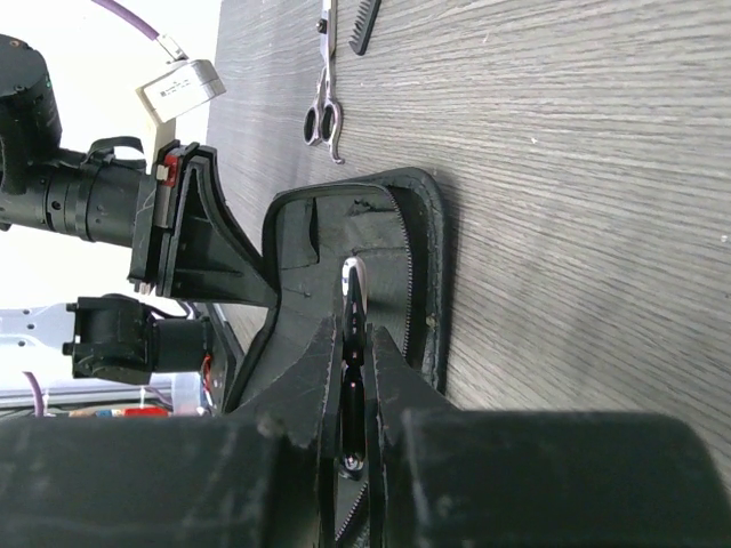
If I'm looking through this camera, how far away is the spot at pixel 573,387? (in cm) Depth: 14.8 centimeters.
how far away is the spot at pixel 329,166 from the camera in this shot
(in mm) It's 320 millimeters away.
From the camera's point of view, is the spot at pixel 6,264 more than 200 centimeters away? No
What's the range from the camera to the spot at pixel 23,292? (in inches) It's 29.8 inches away.
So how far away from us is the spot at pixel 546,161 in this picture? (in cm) It's about 16.2 centimeters away.
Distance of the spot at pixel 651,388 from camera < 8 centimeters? No
